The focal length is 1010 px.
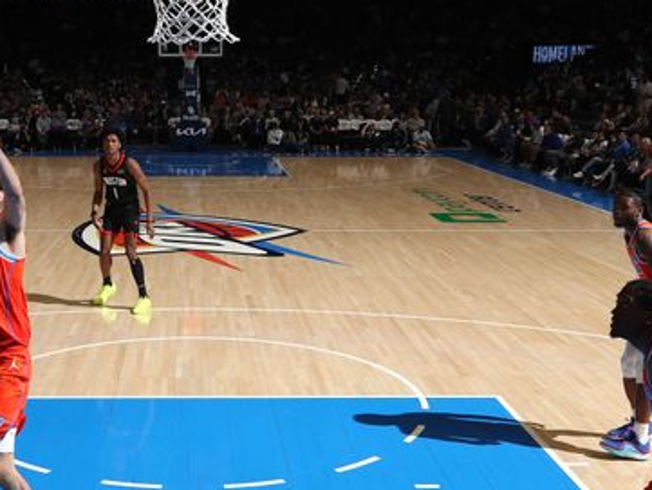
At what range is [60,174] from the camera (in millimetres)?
20058

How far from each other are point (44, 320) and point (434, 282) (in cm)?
419

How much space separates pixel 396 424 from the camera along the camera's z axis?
636 centimetres

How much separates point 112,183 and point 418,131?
18.3m

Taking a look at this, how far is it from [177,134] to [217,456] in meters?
21.1

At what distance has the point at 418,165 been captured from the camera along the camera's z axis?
23289mm

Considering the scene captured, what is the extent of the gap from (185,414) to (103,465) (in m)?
0.97

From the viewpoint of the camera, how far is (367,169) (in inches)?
879

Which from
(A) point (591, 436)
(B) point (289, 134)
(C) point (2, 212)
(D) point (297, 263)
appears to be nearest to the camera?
(C) point (2, 212)

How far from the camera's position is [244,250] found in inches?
482

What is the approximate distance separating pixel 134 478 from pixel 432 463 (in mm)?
1670

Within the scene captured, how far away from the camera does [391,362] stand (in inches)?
304

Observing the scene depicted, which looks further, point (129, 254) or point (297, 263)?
point (297, 263)

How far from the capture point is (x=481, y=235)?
13.9 meters

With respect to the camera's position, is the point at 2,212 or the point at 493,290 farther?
the point at 493,290

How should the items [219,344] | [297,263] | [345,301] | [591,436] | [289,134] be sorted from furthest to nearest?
1. [289,134]
2. [297,263]
3. [345,301]
4. [219,344]
5. [591,436]

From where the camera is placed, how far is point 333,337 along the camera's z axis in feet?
27.6

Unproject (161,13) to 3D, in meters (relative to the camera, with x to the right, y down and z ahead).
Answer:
(-2.14, -3.01, 13.11)

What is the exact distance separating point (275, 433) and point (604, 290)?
555 centimetres

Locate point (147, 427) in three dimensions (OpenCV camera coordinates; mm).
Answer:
(-1096, 1122, 6072)

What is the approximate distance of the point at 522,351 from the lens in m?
8.20

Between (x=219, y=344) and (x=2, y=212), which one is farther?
(x=219, y=344)

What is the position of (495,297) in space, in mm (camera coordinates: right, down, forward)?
(1644, 522, 10156)
